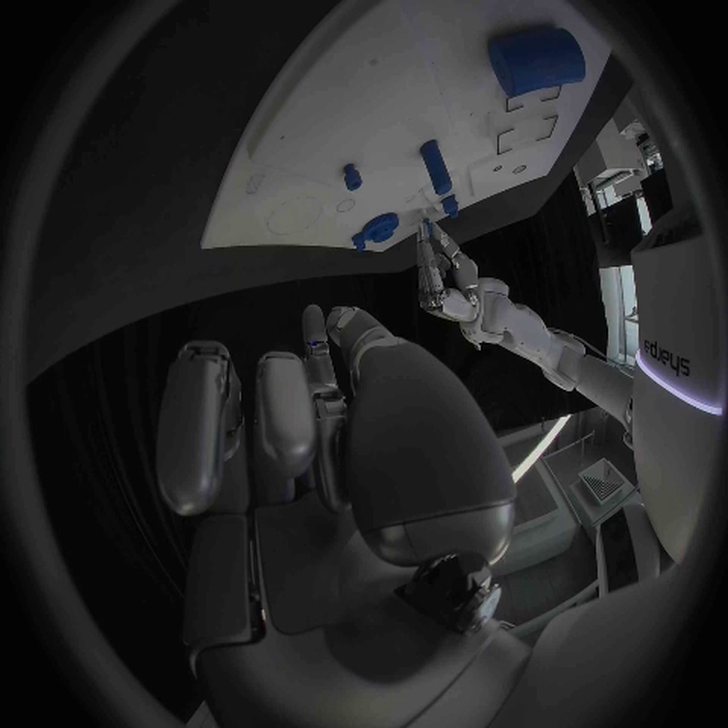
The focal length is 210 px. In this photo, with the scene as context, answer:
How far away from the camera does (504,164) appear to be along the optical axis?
0.581 ft

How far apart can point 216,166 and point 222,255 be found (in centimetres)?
11.6

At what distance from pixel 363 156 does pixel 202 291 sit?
0.865 ft

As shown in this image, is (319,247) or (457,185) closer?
(457,185)

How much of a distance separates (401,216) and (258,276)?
0.247 meters

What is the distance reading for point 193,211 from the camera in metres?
0.120

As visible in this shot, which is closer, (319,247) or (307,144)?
(307,144)

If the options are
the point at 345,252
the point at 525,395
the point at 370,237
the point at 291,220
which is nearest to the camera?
the point at 291,220

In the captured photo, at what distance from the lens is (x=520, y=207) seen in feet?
1.307

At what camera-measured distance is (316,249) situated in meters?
0.318

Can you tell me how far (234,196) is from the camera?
0.122 metres

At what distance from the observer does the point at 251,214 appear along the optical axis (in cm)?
15.2

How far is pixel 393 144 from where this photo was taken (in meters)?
0.122

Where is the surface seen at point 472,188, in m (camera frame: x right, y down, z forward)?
(0.176, -0.218, 0.245)

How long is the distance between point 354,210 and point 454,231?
0.409m

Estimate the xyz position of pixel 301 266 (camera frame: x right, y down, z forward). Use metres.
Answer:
(-0.109, -0.144, 0.354)

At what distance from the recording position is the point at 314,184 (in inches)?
6.10

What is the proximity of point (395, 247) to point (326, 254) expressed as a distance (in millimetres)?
203

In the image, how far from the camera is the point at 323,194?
0.579 feet

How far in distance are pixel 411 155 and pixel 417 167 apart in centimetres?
2.9

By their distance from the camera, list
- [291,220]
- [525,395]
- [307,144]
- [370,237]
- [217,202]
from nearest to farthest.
1. [307,144]
2. [217,202]
3. [291,220]
4. [370,237]
5. [525,395]

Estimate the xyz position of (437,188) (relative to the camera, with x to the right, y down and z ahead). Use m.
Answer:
(0.064, -0.115, 0.138)

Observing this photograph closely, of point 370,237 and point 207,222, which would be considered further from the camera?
point 370,237
